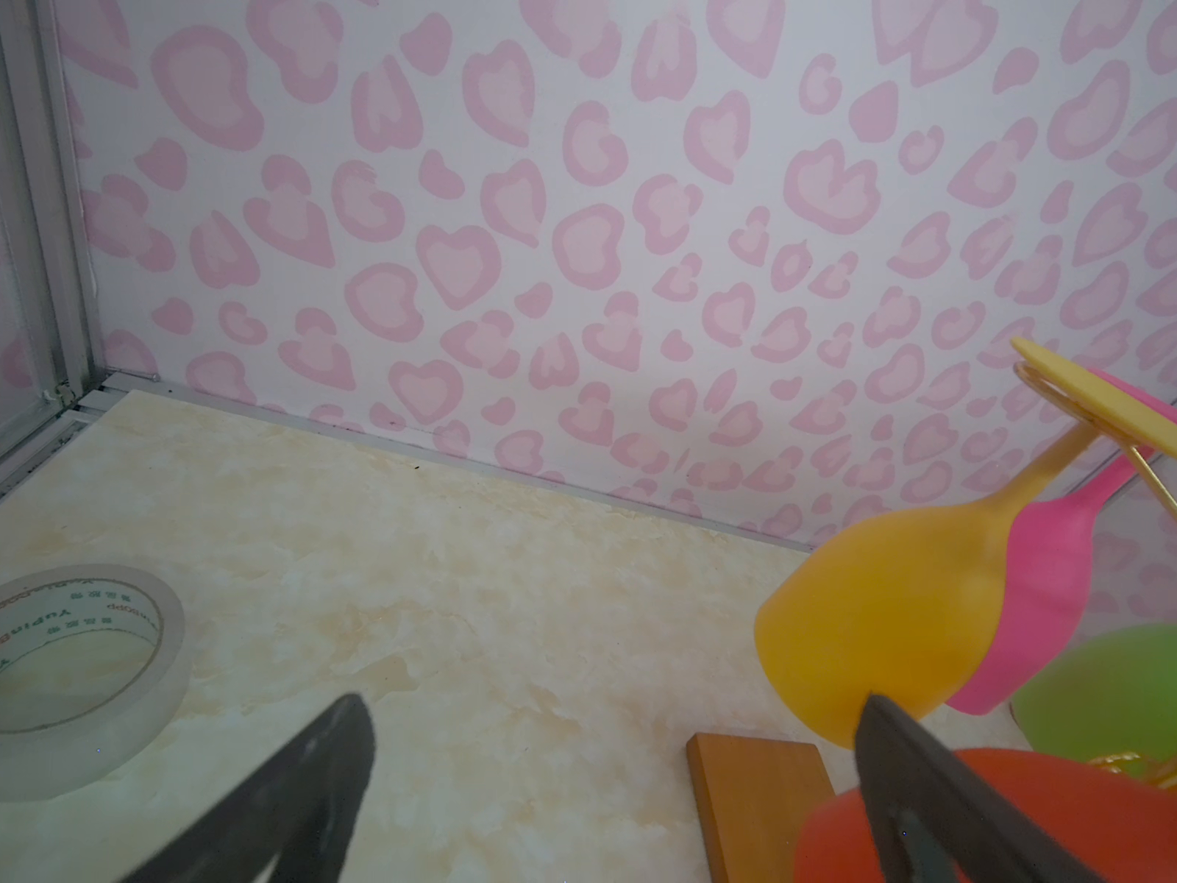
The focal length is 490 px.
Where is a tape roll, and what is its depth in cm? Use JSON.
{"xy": [40, 761], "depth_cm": 22.9}
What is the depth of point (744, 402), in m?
0.576
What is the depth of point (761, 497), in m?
0.662
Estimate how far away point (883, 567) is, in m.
0.211
